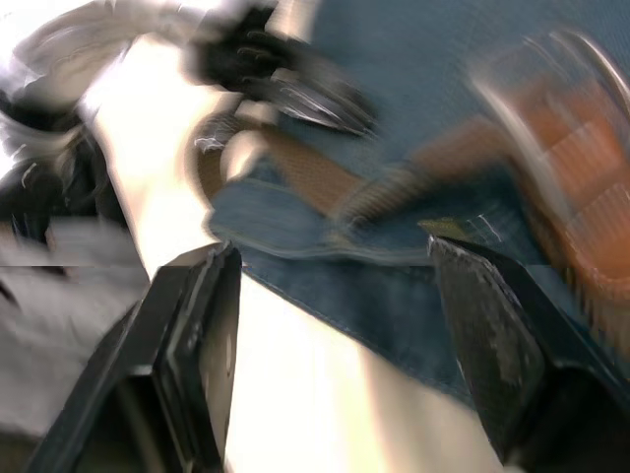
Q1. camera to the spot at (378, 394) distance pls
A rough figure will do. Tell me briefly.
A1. About 19 cm from the camera.

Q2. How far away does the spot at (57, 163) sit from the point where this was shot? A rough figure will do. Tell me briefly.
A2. Around 29 cm.

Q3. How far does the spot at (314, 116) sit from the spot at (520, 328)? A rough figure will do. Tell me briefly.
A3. Best guess: 17 cm.

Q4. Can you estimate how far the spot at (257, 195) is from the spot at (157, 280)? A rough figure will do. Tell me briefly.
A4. I get 15 cm.

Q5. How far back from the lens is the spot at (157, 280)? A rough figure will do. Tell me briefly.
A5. The spot at (157, 280) sits about 7 cm away.

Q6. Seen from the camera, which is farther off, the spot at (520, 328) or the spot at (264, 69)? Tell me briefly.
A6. The spot at (264, 69) is further.

